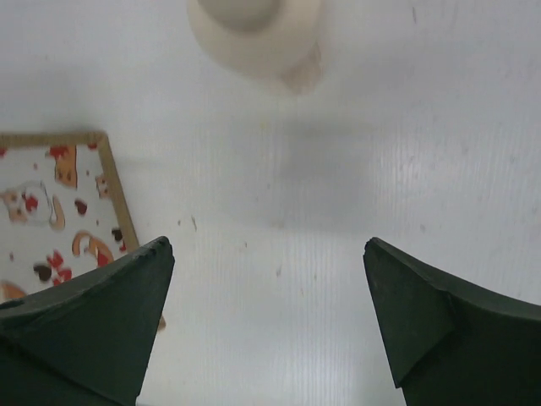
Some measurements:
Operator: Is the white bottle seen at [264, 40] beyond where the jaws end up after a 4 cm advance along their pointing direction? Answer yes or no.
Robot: yes
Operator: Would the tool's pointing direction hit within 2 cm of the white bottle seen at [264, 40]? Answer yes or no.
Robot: no
